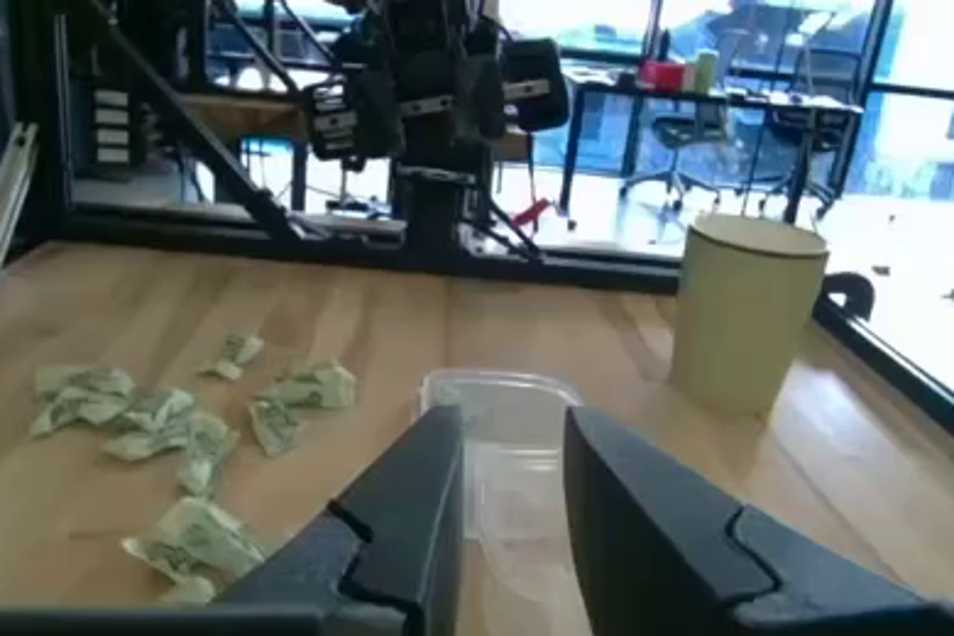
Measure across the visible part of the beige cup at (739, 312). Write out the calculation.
Physical span ≈ 8.1 cm
Edges: (682, 298), (801, 328)
Span in the image = √((801 - 682)² + (328 - 298)²) = 123 px
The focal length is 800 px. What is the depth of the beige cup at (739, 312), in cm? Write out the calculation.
Distance from the camera = focal length × physical span / span in the image = 800 × 8.1 / 123 = 52.7 cm
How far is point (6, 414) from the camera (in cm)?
44.8
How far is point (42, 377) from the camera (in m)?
0.48
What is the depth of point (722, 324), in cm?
54.8
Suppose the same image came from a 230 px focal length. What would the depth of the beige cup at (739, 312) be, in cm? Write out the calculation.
Distance from the camera = focal length × physical span / span in the image = 230 × 8.1 / 123 = 15.1 cm
